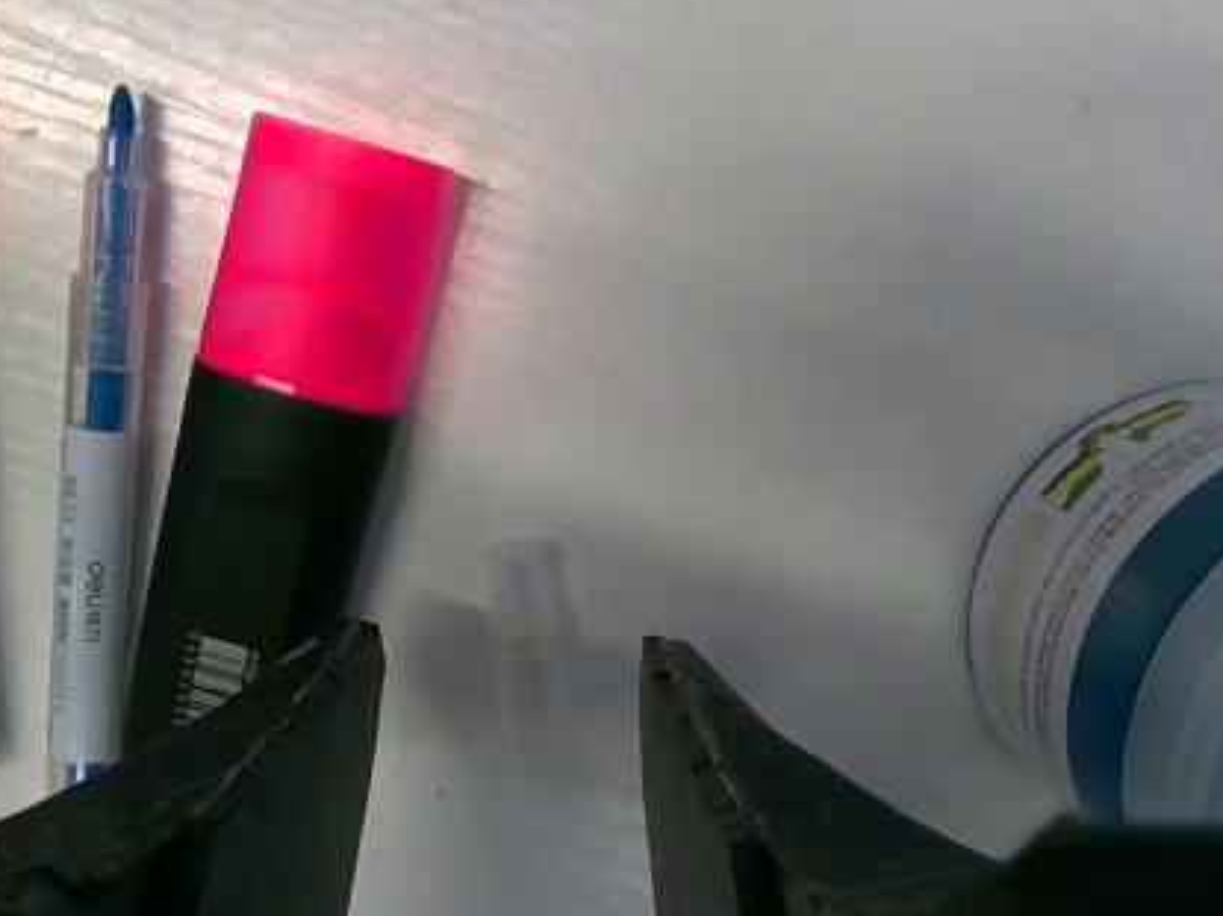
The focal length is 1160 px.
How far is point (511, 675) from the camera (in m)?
0.167
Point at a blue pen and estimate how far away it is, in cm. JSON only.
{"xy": [107, 290], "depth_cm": 15.3}
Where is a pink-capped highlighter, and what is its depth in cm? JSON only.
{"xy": [334, 251], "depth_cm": 14.1}
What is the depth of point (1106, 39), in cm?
14.7
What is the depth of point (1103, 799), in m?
0.119
